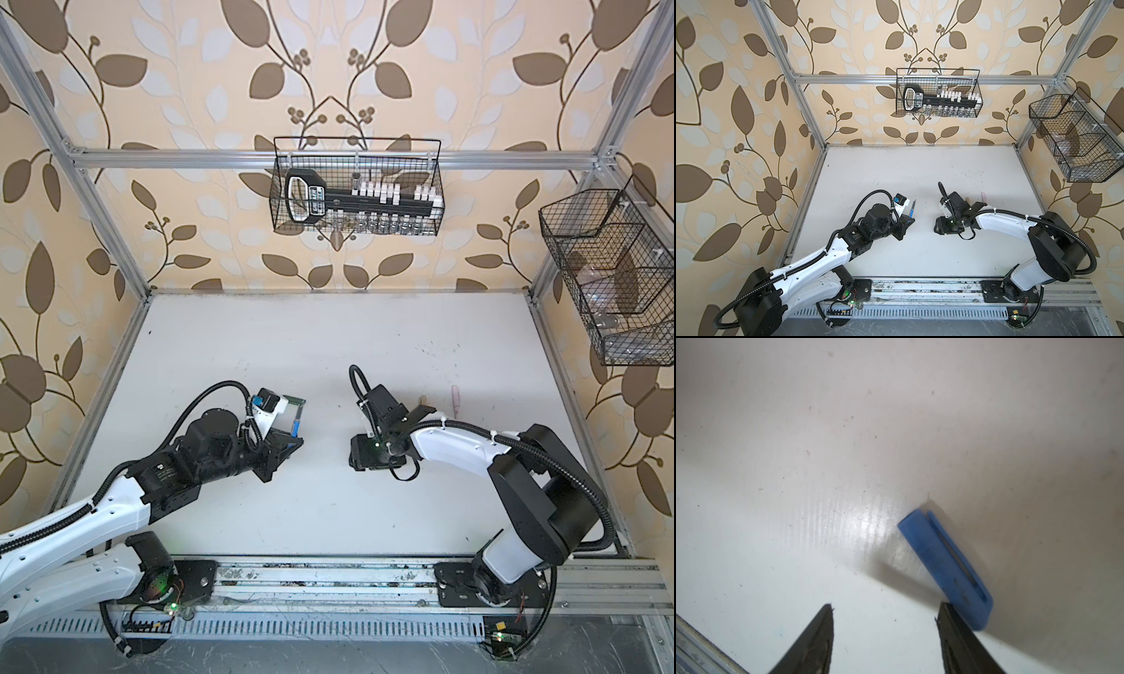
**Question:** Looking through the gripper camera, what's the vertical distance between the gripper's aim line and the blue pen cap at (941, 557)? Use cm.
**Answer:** Up 2.4 centimeters.

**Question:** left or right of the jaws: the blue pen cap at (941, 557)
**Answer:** Right.

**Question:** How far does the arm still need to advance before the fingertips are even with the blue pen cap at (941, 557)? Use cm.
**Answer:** 1.0 centimeters.

